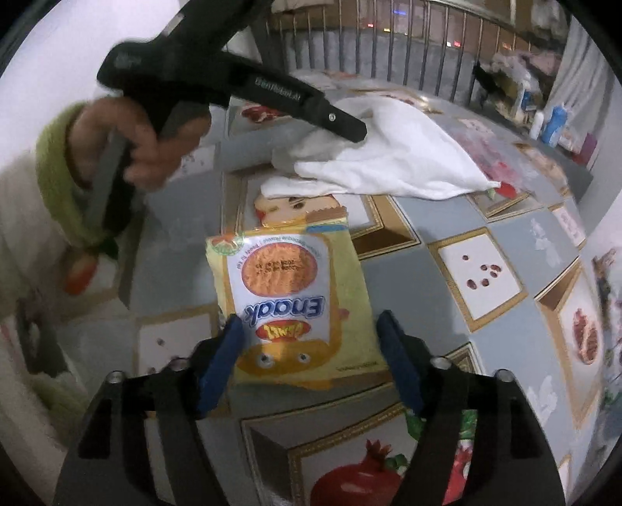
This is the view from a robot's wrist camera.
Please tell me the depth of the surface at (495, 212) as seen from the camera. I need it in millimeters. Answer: approx. 167 mm
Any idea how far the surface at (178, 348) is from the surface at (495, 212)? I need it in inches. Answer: approx. 10.7 in
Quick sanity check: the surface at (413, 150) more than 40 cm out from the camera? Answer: no
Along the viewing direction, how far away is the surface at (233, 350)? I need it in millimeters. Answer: approx. 98 mm
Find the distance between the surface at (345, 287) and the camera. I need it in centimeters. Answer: approx. 12.6 cm
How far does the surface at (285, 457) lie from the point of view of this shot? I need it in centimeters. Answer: approx. 8.6 cm
